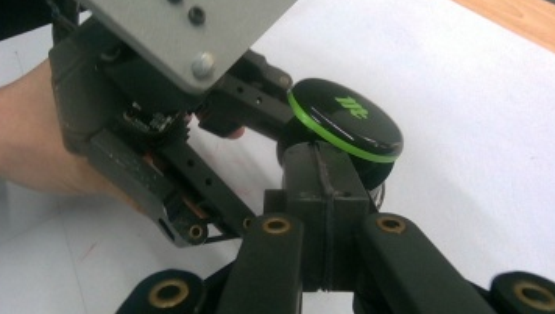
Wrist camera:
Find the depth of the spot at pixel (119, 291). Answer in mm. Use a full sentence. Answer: The distance from the camera to the spot at pixel (119, 291) is 201mm.
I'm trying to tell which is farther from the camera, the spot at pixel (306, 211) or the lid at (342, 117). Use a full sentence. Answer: Given the spot at pixel (306, 211) and the lid at (342, 117), the farther one from the lens is the lid at (342, 117).
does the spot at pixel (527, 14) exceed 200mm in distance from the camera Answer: Yes
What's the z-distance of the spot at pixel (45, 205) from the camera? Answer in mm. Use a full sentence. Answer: From the viewpoint of this photo, the spot at pixel (45, 205) is 238mm away.
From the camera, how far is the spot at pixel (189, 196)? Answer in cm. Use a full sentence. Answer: The distance between the lens and the spot at pixel (189, 196) is 13.4cm.
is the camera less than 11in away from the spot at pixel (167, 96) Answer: Yes
